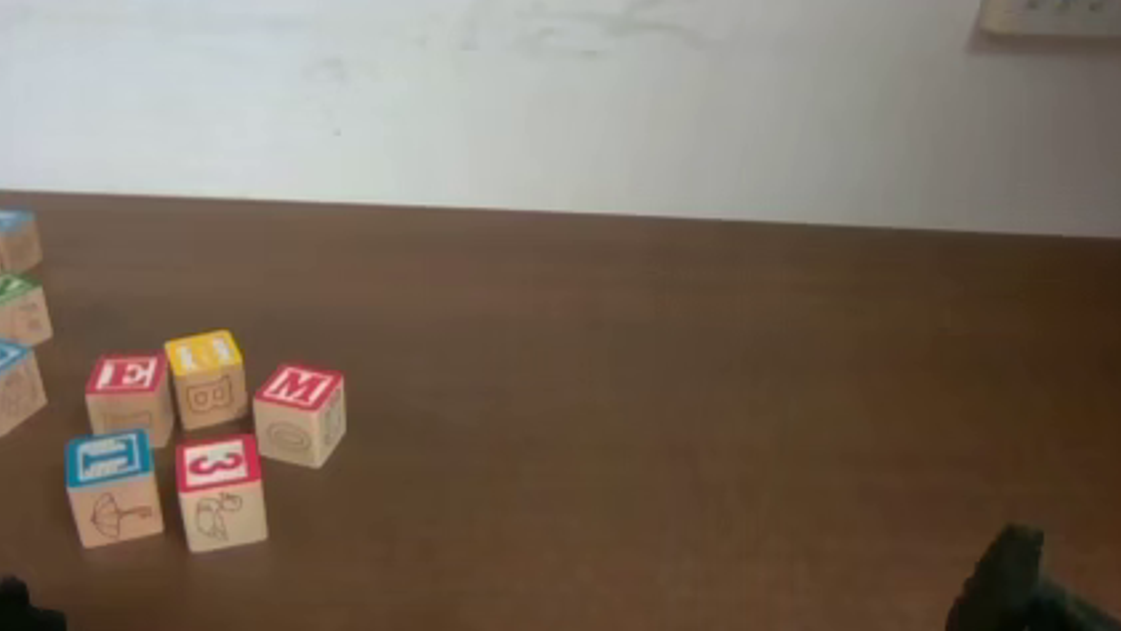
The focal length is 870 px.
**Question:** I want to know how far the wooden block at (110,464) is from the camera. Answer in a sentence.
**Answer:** The scene depth at the wooden block at (110,464) is 327 mm.

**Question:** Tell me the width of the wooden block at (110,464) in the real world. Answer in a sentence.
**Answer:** The true width of the wooden block at (110,464) is 29 mm.

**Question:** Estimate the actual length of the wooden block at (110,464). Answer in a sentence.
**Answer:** In real life, the wooden block at (110,464) is about 41 mm long.

